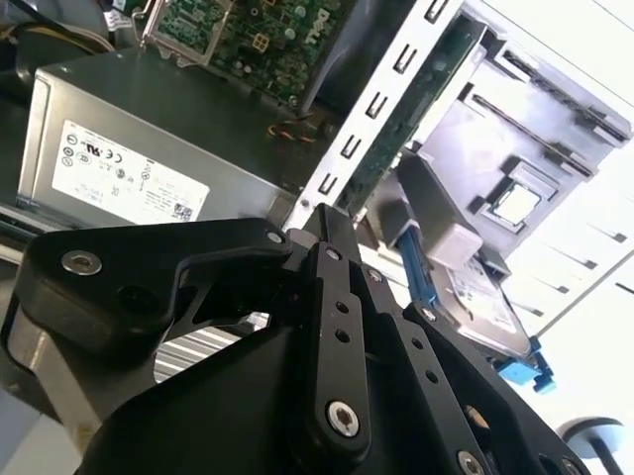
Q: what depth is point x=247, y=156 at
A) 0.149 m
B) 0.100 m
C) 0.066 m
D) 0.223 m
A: D
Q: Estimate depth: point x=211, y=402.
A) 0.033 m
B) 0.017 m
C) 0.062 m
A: C
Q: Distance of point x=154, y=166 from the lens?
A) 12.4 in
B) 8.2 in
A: B
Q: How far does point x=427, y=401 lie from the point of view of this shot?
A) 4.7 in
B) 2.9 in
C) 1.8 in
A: B
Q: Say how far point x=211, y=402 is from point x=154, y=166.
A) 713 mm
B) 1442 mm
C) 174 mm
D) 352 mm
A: C
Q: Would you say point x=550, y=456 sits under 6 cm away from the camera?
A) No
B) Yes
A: A
